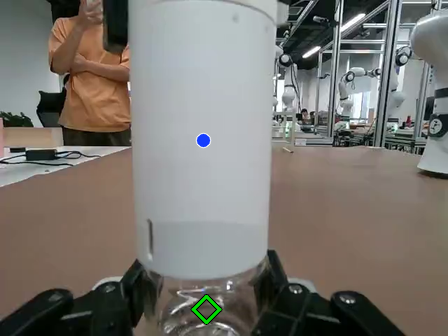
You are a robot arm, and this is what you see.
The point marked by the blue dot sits 0.087 metres from the gripper's fingertips.
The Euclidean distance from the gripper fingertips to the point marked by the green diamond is 0.044 metres.
